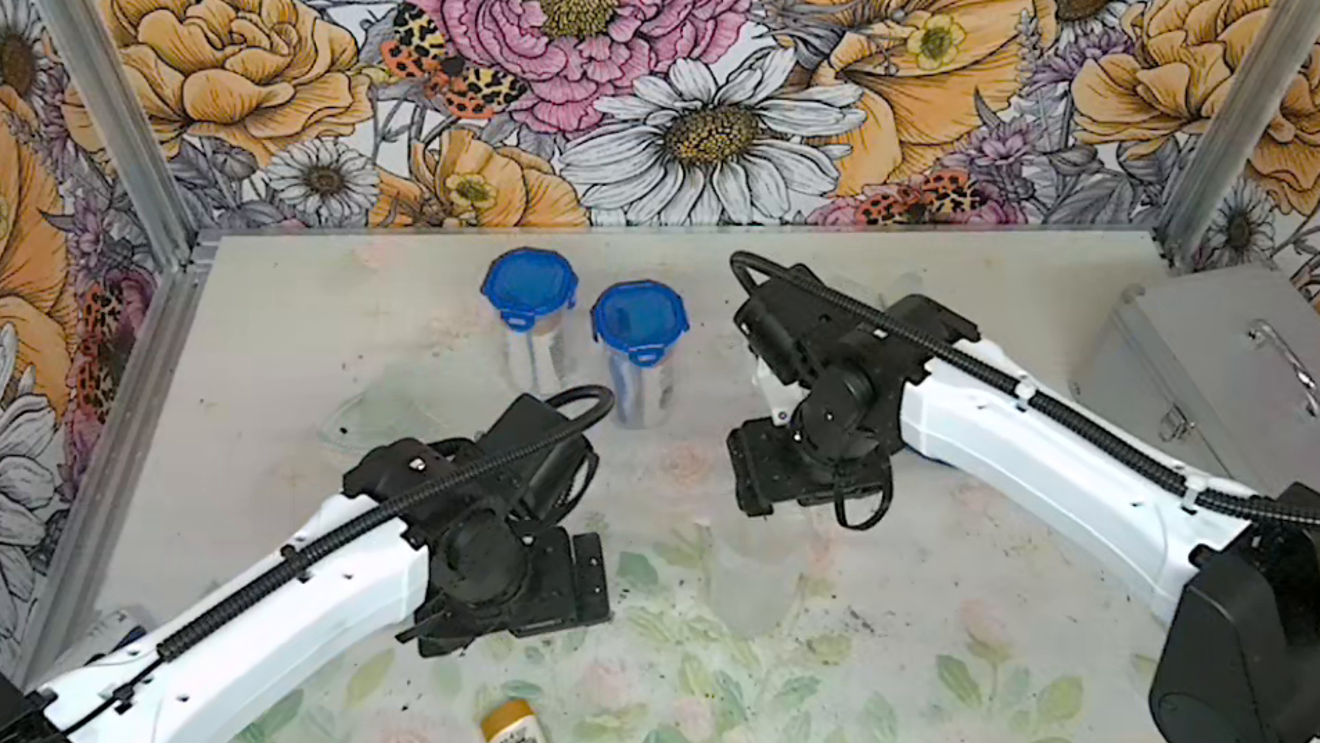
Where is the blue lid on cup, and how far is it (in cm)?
(528, 284), 99.8 cm
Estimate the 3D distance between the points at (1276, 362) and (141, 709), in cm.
87.2
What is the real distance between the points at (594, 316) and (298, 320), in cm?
38.0
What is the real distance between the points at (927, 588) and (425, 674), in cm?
45.4
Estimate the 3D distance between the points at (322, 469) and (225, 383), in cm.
16.9
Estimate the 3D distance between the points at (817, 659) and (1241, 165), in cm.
72.8
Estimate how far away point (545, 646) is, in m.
0.92
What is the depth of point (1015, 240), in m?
1.28
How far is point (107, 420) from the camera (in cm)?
112.3
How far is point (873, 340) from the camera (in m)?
0.62
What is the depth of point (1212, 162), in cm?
117.4
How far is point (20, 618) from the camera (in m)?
0.96
